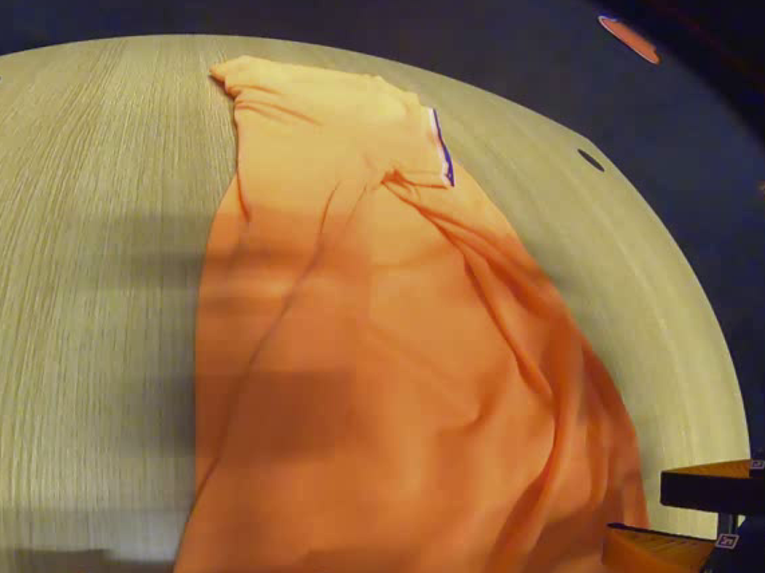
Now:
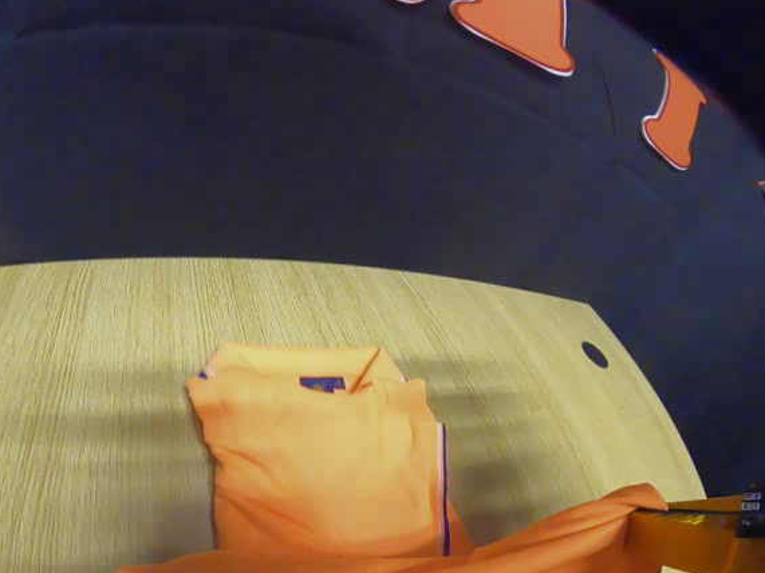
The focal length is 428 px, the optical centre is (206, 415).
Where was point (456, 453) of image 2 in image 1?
[445, 130]
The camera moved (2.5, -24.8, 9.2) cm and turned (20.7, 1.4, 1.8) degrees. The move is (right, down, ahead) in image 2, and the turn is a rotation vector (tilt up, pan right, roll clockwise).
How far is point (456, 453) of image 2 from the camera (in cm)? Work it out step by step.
Same point in image 1: (445, 130)
Lens distortion: too large to triangulate
Depth by eye ≈ 30.4 cm
